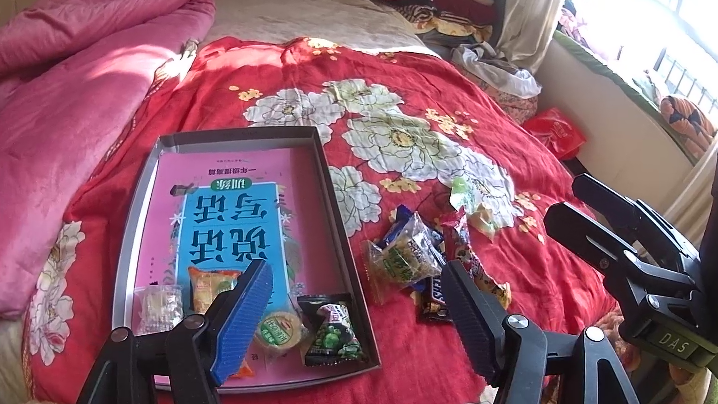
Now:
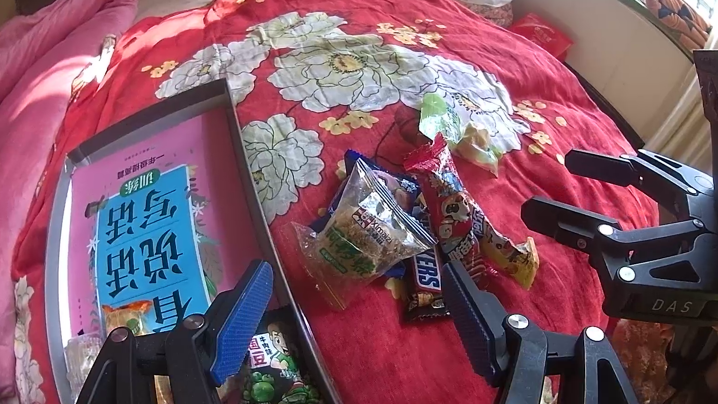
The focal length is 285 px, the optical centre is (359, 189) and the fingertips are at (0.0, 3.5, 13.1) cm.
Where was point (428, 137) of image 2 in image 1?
[453, 207]
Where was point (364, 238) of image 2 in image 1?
[411, 257]
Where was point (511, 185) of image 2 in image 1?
[501, 250]
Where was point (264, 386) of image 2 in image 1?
[333, 337]
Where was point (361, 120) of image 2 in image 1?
[409, 186]
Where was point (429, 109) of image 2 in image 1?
[456, 188]
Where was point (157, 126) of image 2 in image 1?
[249, 145]
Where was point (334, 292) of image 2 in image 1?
[379, 291]
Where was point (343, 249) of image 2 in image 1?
[397, 261]
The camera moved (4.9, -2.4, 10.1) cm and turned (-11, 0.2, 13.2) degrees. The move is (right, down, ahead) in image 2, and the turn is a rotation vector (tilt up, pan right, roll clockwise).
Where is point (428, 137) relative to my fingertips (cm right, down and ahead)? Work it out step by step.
Same point in image 1: (453, 207)
Lens distortion: too large to triangulate
Estimated depth ≈ 19.7 cm
Right of the camera ≈ 4.9 cm
Down from the camera ≈ -3.7 cm
Offset = (right, down, depth) - fingertips = (4.9, -3.7, 19.7) - (0.0, 3.5, 13.1) = (4.9, -7.2, 6.6) cm
Between the fingers? no
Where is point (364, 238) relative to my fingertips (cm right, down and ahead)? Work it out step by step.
Same point in image 1: (411, 257)
Lens distortion: small
Without the rotation = (411, 257) rotated by (11, -0.2, -13.2) degrees = (416, 188)
Shift in x = 416 - 364 = 52 px
Pixels from centre = 416 - 359 = 57 px
Depth = (focal length × move right - pixels from centre × move ahead) / shift = (285 × 4.9 - 57 × 10.1) / 52 = (1396.5 - 575.7) / 52 = 820.8 / 52 = 15.8 cm
Right of the camera = (x - centre x) × depth / focal length = (364 - 359) × 15.8 / 285 = 0.3 cm
Down from the camera = (y - centre y) × depth / focal length = (238 - 189) × 15.8 / 285 = 2.7 cm
Offset = (right, down, depth) - fingertips = (0.3, 2.7, 15.8) - (0.0, 3.5, 13.1) = (0.3, -0.8, 2.7) cm
Between the fingers? no
